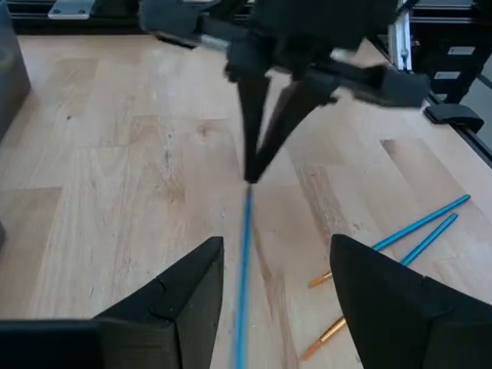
Operator: In 3D, how far are the fingertips from the blue shaft at 439,213?
Robot: 0.205 metres
